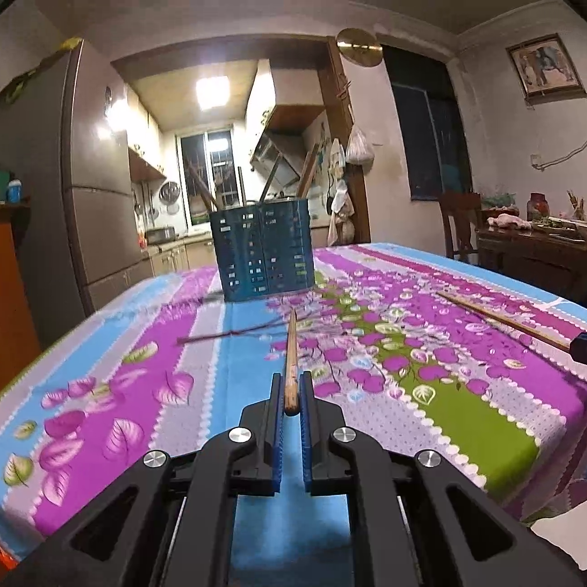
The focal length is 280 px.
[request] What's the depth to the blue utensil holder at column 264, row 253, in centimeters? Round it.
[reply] 40 cm
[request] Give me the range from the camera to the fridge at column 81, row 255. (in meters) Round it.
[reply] 0.73 m
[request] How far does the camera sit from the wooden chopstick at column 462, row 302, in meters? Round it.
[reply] 0.29 m
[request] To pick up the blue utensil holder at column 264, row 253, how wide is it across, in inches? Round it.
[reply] 6 in
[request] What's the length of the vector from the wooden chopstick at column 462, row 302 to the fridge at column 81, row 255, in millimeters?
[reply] 1026 mm
